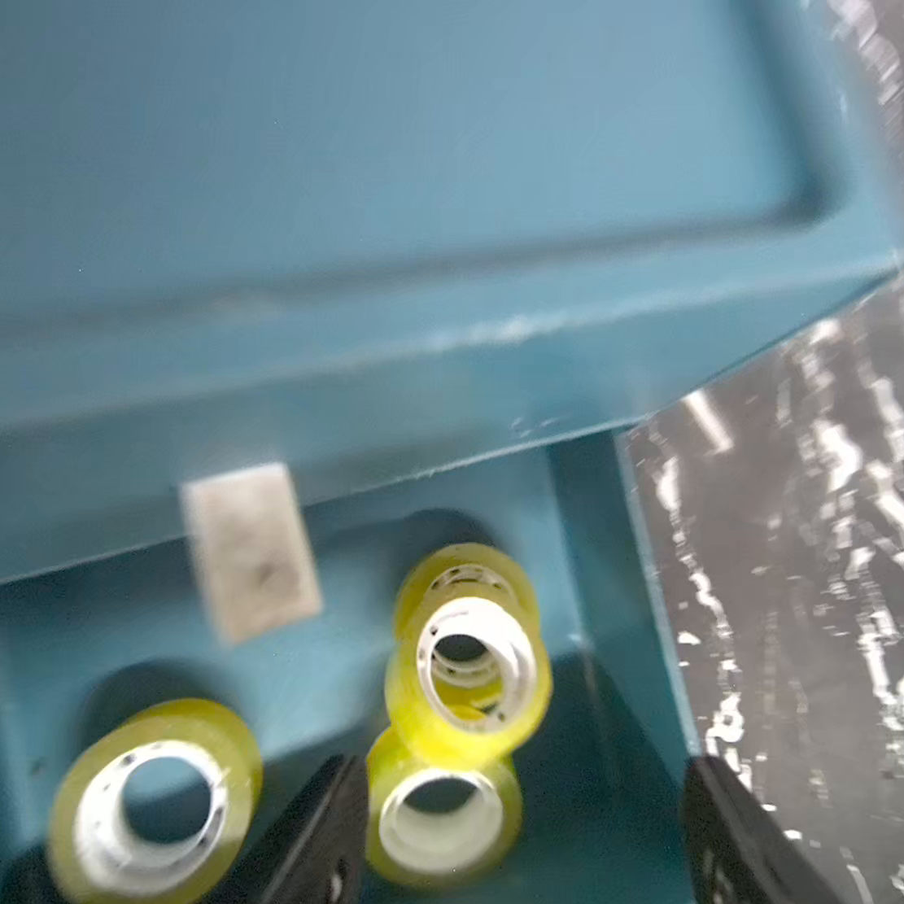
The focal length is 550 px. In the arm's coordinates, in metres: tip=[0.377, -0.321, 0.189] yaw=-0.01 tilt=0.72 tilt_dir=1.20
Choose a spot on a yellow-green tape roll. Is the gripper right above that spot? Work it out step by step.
Yellow-green tape roll: pixel (132, 879)
Spot straight below the gripper: (464, 711)
Gap right in the image ≈ -0.085 m
Gap up in the image ≈ -0.039 m
Image right, in the arm's axes = (cos(yaw), sin(yaw)) = (cos(-0.01), sin(-0.01)) = (1.000, -0.010)
Image up, in the arm's axes = (-sin(yaw), cos(yaw)) = (0.010, 1.000)
Move = gap right × image right + gap up × image up = -0.085 × (1.000, -0.010) + (-0.039) × (0.010, 1.000) = (-0.085, -0.038) m
Target = tip + move = (0.377, -0.321) + (-0.085, -0.038) = (0.292, -0.359) m
Distance to move = √((-0.085)² + (-0.038)²) = 0.093 m
Lined up (within 0.02 m)? 0.093 ≥ 0.02, so no
